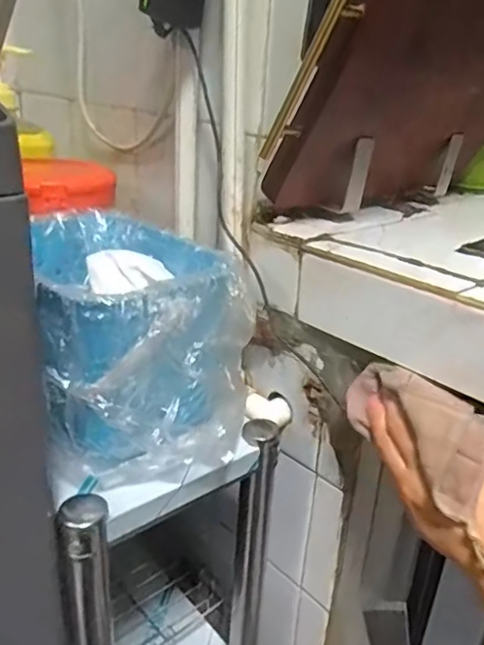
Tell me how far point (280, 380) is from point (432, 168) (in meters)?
0.29

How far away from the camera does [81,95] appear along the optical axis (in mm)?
671

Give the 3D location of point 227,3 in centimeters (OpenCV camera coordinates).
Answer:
(-1.1, -25.7, 46.7)

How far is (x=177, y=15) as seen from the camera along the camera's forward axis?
1.636ft

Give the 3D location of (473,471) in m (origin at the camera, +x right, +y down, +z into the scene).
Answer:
(0.158, 0.101, 0.381)

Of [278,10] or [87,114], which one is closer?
[278,10]

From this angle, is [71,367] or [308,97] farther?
[308,97]

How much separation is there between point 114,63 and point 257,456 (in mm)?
466

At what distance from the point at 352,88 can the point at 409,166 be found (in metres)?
0.18

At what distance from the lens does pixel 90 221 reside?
0.55 metres

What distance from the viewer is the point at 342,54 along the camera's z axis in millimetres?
423

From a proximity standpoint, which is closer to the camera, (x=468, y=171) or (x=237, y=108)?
(x=237, y=108)

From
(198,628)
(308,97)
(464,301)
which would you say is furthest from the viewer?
(198,628)

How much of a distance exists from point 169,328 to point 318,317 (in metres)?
0.16

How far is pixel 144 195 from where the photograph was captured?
65.1cm

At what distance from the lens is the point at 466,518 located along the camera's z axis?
37.7 cm

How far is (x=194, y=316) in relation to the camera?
16.62 inches

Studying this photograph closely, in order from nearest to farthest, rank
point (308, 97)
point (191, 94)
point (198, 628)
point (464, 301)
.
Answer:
point (464, 301) → point (308, 97) → point (191, 94) → point (198, 628)

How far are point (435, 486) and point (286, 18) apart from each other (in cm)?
38.7

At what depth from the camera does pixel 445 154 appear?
61.7cm

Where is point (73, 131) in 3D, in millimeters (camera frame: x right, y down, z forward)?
(-212, -241, 743)

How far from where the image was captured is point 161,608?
2.256ft

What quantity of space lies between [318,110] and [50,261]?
0.906ft
